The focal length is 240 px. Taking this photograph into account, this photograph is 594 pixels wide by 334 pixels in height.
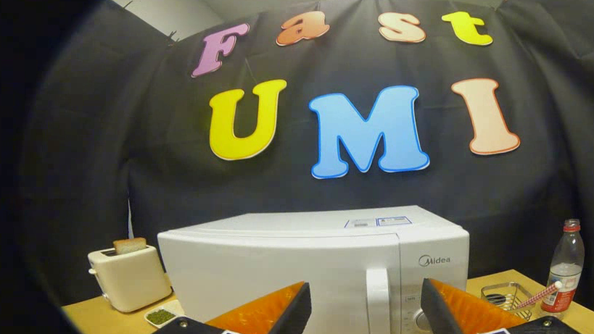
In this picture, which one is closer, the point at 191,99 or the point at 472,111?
the point at 472,111

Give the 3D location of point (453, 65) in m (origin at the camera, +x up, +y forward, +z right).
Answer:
(0.412, 0.597, 0.476)

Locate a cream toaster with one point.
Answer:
(128,275)

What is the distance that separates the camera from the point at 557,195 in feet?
1.16

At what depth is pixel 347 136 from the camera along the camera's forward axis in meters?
0.69

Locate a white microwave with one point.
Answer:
[303,275]

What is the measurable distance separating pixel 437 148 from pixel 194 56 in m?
1.20

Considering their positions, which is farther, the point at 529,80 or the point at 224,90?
the point at 224,90

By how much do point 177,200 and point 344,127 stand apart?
0.68 m

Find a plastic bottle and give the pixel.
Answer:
(566,275)

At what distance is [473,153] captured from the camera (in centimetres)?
51.9

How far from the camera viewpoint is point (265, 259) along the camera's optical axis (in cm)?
21.5

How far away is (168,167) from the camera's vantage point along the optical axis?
870 millimetres

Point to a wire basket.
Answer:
[506, 297]

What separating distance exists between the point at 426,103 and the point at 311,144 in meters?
0.38

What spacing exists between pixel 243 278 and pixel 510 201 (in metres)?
0.66

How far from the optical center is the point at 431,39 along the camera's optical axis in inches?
25.88

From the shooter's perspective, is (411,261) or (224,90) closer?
(411,261)

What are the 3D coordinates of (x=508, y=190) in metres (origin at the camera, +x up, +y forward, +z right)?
(-0.058, 0.445, 0.551)

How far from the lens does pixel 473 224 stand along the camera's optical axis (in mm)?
476

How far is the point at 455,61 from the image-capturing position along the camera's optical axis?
0.60m
